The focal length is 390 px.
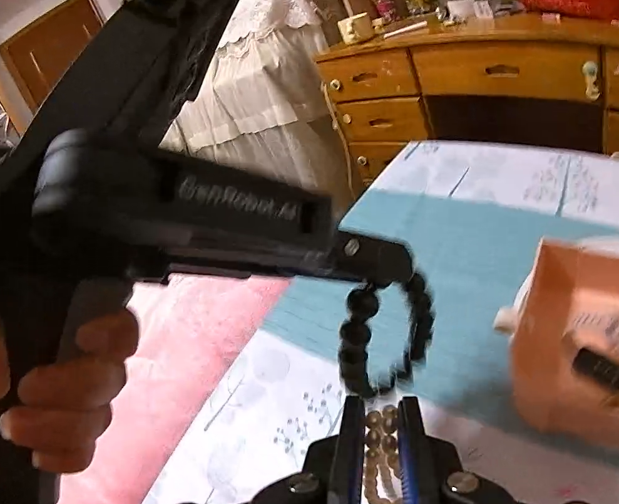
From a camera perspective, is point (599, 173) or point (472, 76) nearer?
point (599, 173)

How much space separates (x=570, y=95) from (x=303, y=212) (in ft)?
2.982

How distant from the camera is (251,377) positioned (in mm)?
345

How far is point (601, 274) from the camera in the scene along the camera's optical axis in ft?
0.760

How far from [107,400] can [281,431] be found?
8.09 inches

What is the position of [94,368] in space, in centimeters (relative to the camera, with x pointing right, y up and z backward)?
(-7.1, -3.4, -10.6)

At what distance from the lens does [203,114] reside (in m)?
1.558

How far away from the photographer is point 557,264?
0.836 ft

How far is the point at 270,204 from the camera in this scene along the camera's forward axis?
0.093 metres

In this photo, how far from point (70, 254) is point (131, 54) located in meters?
0.058

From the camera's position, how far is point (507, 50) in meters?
0.730

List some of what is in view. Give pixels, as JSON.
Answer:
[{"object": "pearl necklace", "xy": [382, 469]}]

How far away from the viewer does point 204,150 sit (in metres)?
1.708

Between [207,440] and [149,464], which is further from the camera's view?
[149,464]

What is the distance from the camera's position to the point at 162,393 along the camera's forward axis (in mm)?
590

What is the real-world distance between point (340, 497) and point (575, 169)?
45.0 cm

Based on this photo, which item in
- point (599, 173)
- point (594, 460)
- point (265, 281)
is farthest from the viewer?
point (265, 281)

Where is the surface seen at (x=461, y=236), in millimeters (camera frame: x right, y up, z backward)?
(150, 18, -362)
